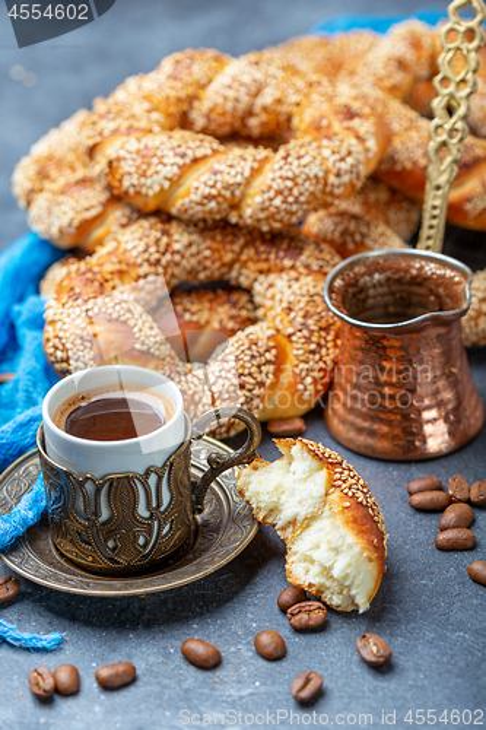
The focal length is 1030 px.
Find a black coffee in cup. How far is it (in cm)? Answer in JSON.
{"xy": [113, 413], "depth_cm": 39.4}
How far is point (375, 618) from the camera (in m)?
0.398
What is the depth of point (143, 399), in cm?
40.1
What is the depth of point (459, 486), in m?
0.455
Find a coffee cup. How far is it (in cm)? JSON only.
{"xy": [129, 476], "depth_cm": 37.8}
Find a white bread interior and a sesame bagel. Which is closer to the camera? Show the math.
White bread interior: at (320, 523), depth ≈ 40.3 cm
Sesame bagel: at (145, 313), depth ≈ 49.9 cm
Compare the depths: 40.3 < 49.9
Closer: white bread interior
